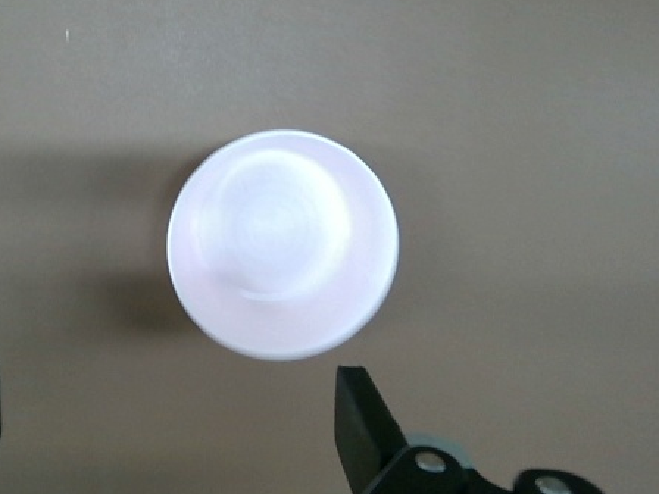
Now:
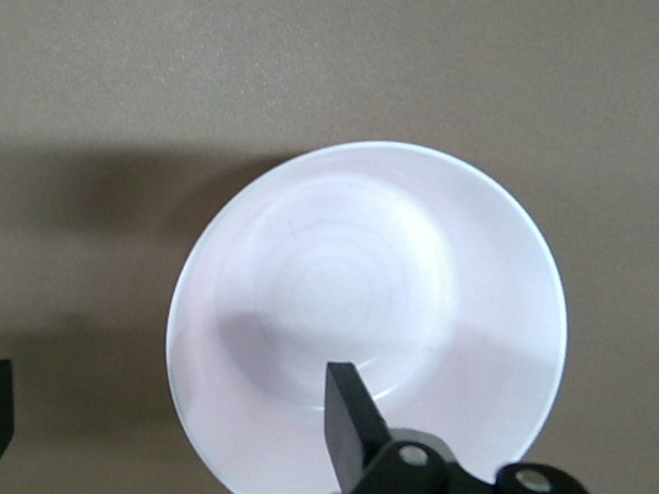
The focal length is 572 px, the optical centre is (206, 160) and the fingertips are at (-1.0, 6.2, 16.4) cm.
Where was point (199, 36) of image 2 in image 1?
[185, 66]
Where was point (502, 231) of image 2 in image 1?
[363, 183]
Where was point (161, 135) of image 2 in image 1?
[162, 129]
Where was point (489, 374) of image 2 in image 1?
[363, 269]
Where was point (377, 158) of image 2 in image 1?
[289, 140]
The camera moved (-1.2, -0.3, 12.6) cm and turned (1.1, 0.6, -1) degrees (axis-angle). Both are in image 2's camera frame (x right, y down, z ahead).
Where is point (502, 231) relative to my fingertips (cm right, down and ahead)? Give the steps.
In image 1: (363, 183)
Lens distortion: small
Without the rotation = (363, 183) rotated by (-1.1, -0.6, 1) degrees = (356, 197)
Parallax in x = 356 - 502 = -146 px
Pixels from centre = 356 - 206 = 150 px
Depth = (focal length × move right - pixels from centre × move ahead) / parallax = (572 × (-1.2) - 150 × 12.6) / (-146) = (-686.4 - 1890) / (-146) = -2576.4 / (-146) = 17.6 cm
Right of the camera = (x - centre x) × depth / focal length = (502 - 206) × 17.6 / 572 = 9.1 cm
Down from the camera = (y - centre y) × depth / focal length = (231 - 160) × 17.6 / 572 = 2.2 cm
From the fingertips = (right, down, depth) - fingertips = (9.1, 2.2, 17.6) - (-1.0, 6.2, 16.4) = (10.1, -4.0, 1.2) cm
Between the fingers? no
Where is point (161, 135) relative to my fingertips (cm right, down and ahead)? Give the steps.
In image 1: (162, 129)
Lens distortion: small
Without the rotation = (162, 129) rotated by (-1.1, -0.6, 1) degrees = (156, 139)
Parallax in x = 156 - 161 = -5 px, too small to triangulate
Estimated depth ≈ 20.2 cm
Right of the camera = (x - centre x) × depth / focal length = (161 - 206) × 20.2 / 572 = -1.6 cm
Down from the camera = (y - centre y) × depth / focal length = (135 - 160) × 20.2 / 572 = -0.9 cm
From the fingertips = (right, down, depth) - fingertips = (-1.6, -0.9, 20.2) - (-1.0, 6.2, 16.4) = (-0.6, -7.1, 3.8) cm
Between the fingers? no
